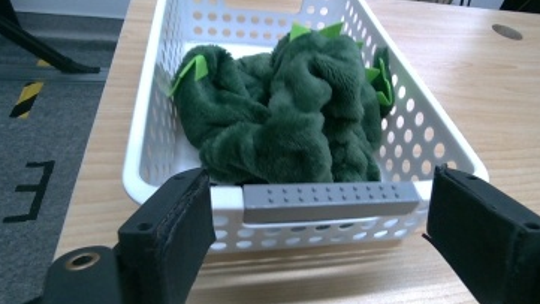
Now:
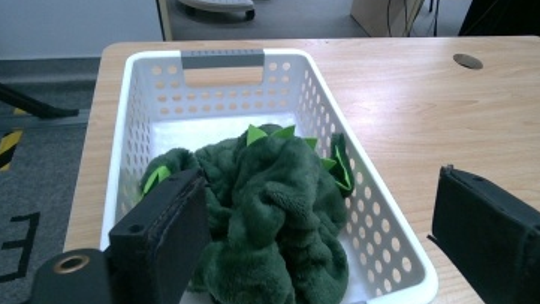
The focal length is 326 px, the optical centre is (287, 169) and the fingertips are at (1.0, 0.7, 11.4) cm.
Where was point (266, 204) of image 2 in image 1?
[313, 75]
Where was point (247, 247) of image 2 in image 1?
[292, 110]
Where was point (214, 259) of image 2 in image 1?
[251, 135]
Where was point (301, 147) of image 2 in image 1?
[349, 39]
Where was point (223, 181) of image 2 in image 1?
[258, 87]
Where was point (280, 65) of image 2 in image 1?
out of view
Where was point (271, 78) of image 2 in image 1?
[310, 8]
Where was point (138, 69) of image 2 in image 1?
out of view
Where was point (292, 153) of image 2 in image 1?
[341, 40]
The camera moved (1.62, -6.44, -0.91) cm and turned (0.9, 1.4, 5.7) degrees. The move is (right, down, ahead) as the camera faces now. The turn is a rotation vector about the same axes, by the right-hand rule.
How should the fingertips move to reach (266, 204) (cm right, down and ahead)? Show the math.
Match in image 1: (313, 75)
Lens distortion: small
Corrected for the turn = (313, 75) rotated by (-0.9, -1.4, -5.7) degrees = (296, 79)
Disparity in y = 79 - 204 = -125 px
Pixels from centre = 79 - 169 = -90 px
Depth = (focal length * move down - pixels from centre * move ahead) / disparity = (326 * (-6.44) - (-90) * (-0.91)) / (-125) = (-2099.44 - 81.9) / (-125) = -2181.34 / (-125) = 17.5 cm
Right of the camera = (x - centre x) * depth / focal length = (266 - 287) * 17.5 / 326 = -1.1 cm
Down from the camera = (y - centre y) * depth / focal length = (204 - 169) * 17.5 / 326 = 1.9 cm
Offset = (right, down, depth) - fingertips = (-1.1, 1.9, 17.5) - (1.0, 0.7, 11.4) = (-2.1, 1.2, 6.1) cm
Would closing now pinch that exact spot? no
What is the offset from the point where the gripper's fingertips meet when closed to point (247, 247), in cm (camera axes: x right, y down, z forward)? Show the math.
Match in image 1: (292, 110)
Lens distortion: small
Corrected for the turn = (292, 110) rotated by (-0.9, -1.4, -5.7) degrees = (278, 115)
Disparity in y = 115 - 247 = -132 px
Pixels from centre = 115 - 169 = -54 px
Depth = (focal length * move down - pixels from centre * move ahead) / disparity = (326 * (-6.44) - (-54) * (-0.91)) / (-132) = (-2099.44 - 49.14) / (-132) = -2148.58 / (-132) = 16.3 cm
Right of the camera = (x - centre x) * depth / focal length = (247 - 287) * 16.3 / 326 = -2.0 cm
Down from the camera = (y - centre y) * depth / focal length = (247 - 169) * 16.3 / 326 = 3.9 cm
Offset = (right, down, depth) - fingertips = (-2.0, 3.9, 16.3) - (1.0, 0.7, 11.4) = (-3.0, 3.2, 4.9) cm
Would closing now pinch that exact spot? no
